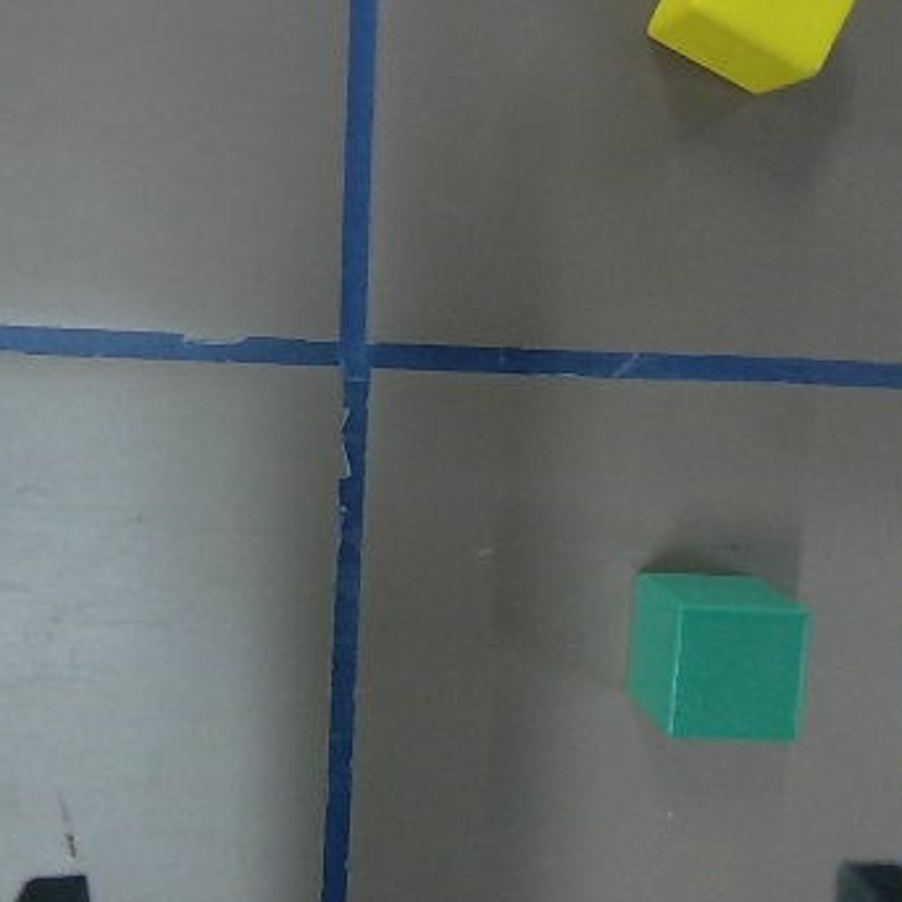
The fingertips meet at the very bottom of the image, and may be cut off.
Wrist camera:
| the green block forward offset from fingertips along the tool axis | 26.8 cm |
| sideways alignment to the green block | right by 11.1 cm |
